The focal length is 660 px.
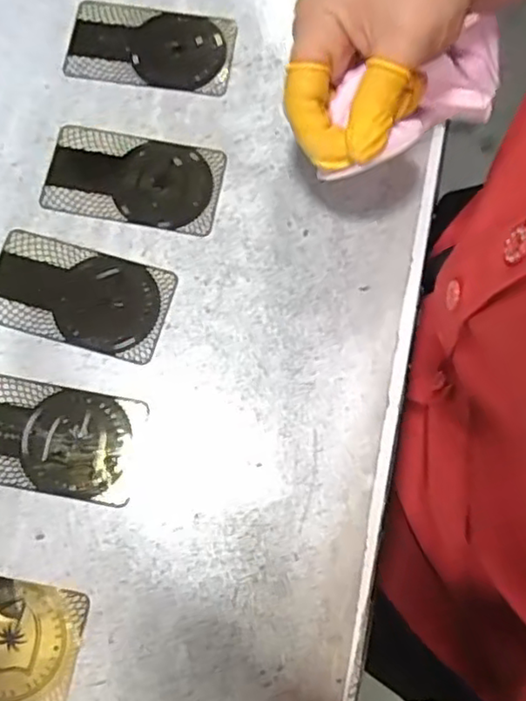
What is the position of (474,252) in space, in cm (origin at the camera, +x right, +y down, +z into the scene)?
(7.6, -3.4, 24.4)

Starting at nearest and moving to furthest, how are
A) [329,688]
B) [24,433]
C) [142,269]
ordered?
[329,688] → [24,433] → [142,269]

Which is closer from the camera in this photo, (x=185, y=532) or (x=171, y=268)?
(x=185, y=532)

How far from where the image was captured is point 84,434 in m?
0.29

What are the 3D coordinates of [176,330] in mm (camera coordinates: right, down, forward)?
(-41, -8, 311)

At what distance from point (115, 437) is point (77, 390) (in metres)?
0.03

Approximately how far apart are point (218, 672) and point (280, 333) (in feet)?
0.50

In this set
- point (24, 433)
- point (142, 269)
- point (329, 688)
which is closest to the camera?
point (329, 688)

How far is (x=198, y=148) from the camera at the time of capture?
0.34 m

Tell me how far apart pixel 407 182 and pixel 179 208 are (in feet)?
0.38

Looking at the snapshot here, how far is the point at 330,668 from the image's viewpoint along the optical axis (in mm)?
262

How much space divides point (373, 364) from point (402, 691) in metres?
0.25

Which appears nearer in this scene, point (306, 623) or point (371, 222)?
point (306, 623)

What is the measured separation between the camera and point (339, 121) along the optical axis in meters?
0.30

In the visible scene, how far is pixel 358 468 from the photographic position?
29.2cm

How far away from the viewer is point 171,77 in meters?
0.36

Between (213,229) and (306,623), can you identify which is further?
(213,229)

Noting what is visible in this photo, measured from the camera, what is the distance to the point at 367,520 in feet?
0.93

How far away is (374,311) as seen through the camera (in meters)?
0.32

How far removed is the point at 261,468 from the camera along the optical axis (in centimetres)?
29.1

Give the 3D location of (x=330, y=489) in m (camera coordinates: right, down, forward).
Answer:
(0.030, 0.063, 0.288)

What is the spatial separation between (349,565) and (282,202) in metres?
0.18

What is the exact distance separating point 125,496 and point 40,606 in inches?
2.26
